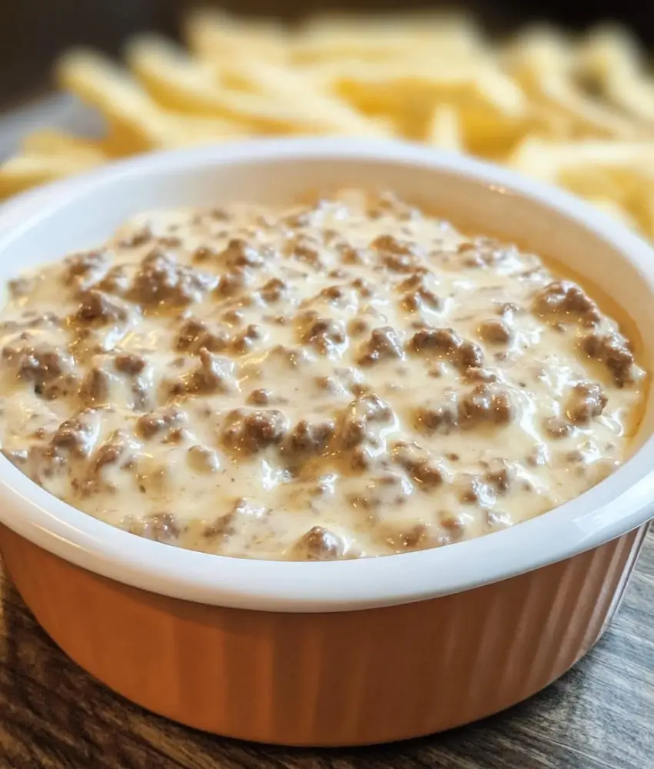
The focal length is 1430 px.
**how long is the thing, the brown meat piece at (167, 282)
Use m.**
0.017 m

**What distance separates the brown meat piece at (167, 282) from the french fry at (208, 91)? Use m.**
0.116 m

**Can you tell how far the french fry at (208, 91) is from the camera? Use m.**
0.403 m

